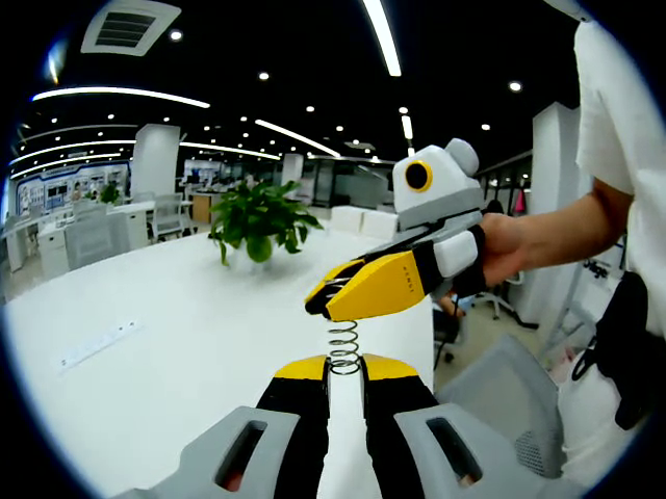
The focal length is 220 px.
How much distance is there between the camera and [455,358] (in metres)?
1.384

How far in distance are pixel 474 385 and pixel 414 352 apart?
0.575ft

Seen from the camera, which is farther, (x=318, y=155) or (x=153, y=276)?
(x=318, y=155)

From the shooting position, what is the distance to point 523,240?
0.167m

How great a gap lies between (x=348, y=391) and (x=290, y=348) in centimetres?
14.2

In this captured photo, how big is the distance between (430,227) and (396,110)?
4.570 m

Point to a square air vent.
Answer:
(125, 26)

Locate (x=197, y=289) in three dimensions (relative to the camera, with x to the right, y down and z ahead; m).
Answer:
(-0.410, 0.104, 0.525)

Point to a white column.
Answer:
(157, 161)

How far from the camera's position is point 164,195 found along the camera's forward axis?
2142 millimetres

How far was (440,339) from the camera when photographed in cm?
103.2

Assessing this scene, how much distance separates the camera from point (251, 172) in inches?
226.75

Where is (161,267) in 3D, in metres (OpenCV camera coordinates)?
(-0.646, 0.053, 0.599)

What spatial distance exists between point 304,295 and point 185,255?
568mm

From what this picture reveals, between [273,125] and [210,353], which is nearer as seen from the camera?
[210,353]

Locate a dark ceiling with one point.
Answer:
(260, 41)

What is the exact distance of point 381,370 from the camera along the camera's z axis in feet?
0.284

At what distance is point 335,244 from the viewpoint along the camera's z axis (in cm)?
115.2

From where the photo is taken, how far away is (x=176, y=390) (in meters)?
0.221

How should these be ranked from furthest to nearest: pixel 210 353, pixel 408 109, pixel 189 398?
1. pixel 408 109
2. pixel 210 353
3. pixel 189 398
